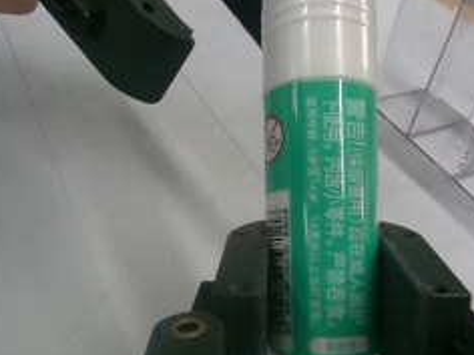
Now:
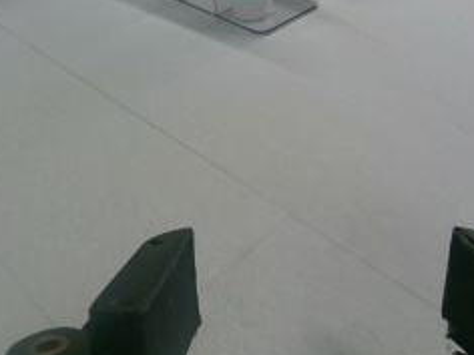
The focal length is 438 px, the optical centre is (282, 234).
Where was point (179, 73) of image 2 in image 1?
hidden
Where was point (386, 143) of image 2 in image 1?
out of view
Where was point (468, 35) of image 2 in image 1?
out of view
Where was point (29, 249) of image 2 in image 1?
out of view
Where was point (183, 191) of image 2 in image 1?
out of view
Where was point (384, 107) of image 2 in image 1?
out of view
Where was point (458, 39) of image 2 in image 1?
out of view
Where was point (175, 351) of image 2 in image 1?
on the gripper
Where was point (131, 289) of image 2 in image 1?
on the gripper
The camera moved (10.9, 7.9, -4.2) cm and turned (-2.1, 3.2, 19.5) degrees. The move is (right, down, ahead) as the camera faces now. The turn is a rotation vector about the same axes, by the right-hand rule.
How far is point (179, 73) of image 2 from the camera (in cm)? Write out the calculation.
Same point in image 1: hidden, so can't triangulate
Estimated depth ≈ 25.4 cm
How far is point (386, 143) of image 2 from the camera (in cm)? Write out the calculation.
Same point in image 1: out of view, so can't triangulate
Estimated depth ≈ 20.8 cm
